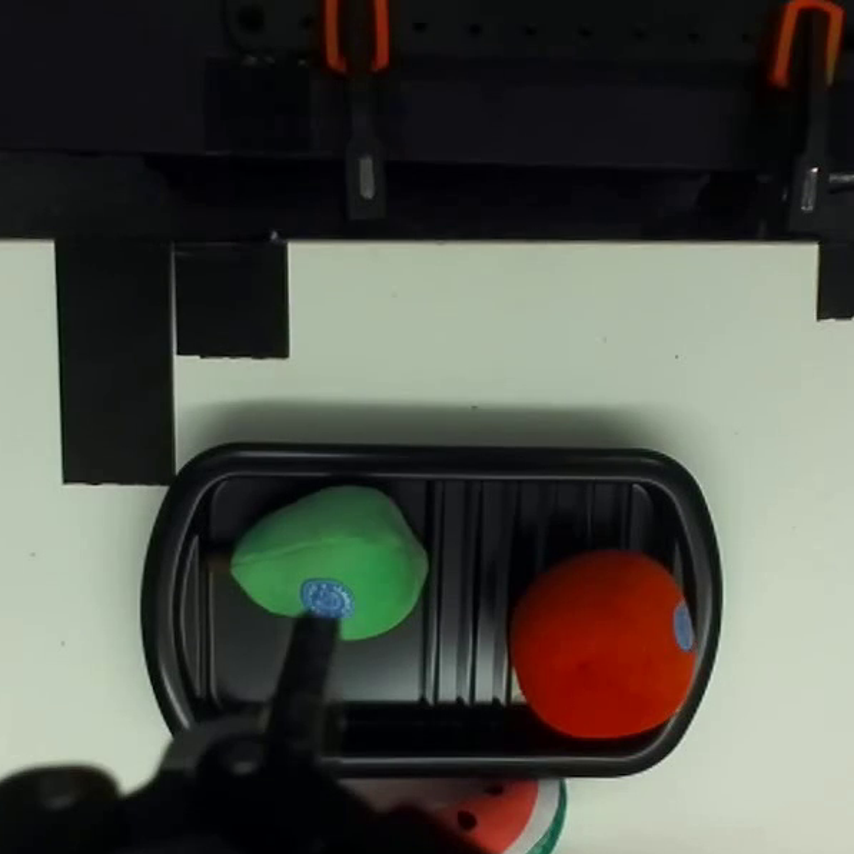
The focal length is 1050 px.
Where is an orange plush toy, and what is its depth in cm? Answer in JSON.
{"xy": [601, 647], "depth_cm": 42.2}
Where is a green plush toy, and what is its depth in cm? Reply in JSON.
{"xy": [338, 560], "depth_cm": 42.5}
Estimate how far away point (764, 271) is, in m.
0.47
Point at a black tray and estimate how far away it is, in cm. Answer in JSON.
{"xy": [425, 461], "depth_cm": 45.4}
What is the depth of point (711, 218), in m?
0.51
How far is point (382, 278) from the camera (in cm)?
46.6
